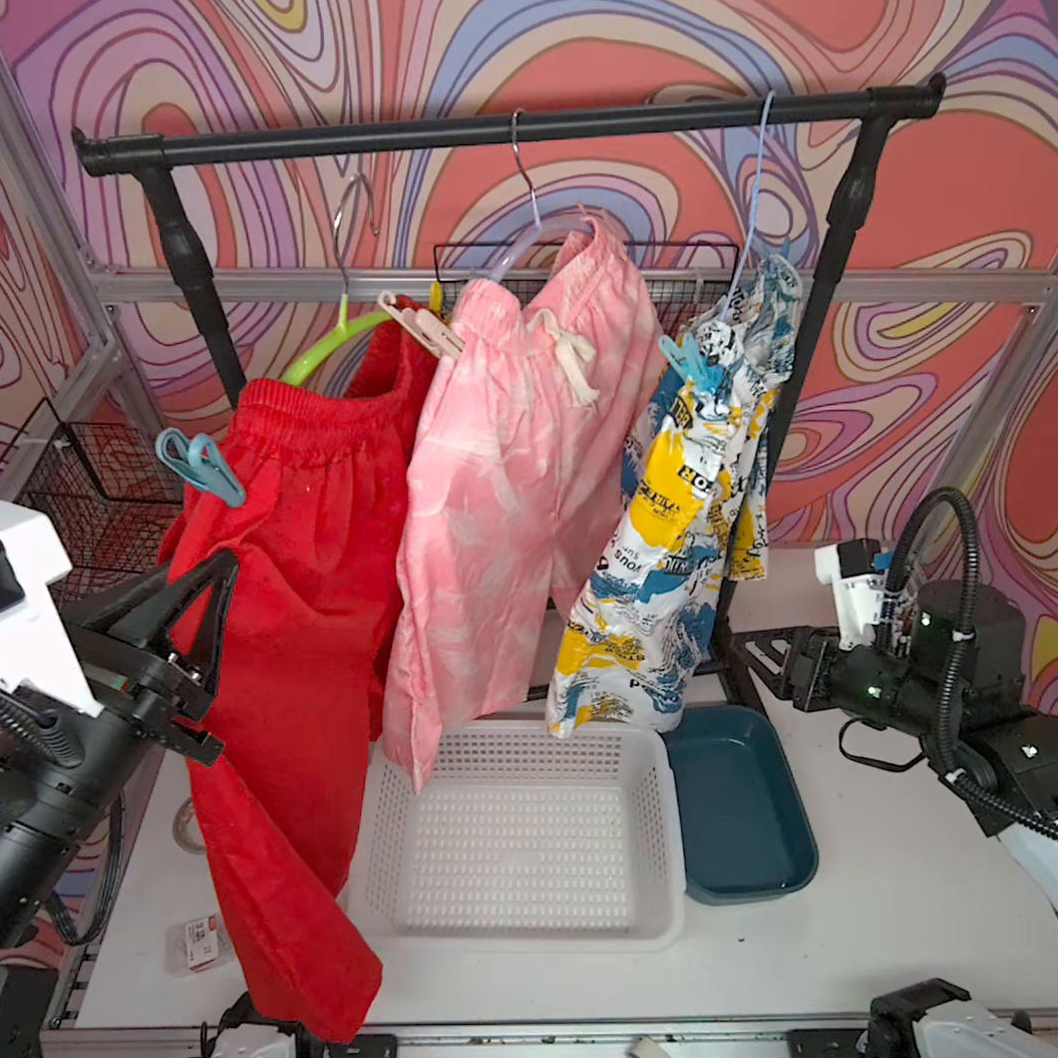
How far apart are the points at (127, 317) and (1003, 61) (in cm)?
104.2
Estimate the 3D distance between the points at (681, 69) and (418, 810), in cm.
88.0
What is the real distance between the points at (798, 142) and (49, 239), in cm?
85.6
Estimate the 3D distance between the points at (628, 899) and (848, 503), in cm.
74.4
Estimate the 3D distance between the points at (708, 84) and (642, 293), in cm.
24.5
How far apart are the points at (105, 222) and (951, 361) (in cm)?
109.2
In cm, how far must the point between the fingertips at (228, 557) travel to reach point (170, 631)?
6.2
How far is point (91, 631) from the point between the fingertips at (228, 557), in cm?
7.8
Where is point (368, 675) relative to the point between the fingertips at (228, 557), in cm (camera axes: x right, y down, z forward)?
1.1, 8.6, 29.2
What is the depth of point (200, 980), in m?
0.804
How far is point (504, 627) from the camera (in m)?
0.827
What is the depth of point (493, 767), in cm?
93.0
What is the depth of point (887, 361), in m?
1.020
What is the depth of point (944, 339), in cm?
99.2
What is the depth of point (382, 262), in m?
0.917
